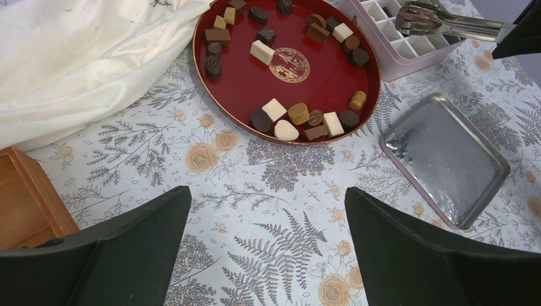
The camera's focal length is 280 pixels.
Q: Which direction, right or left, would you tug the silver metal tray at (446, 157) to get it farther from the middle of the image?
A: right
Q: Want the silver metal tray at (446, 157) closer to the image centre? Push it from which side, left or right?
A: right
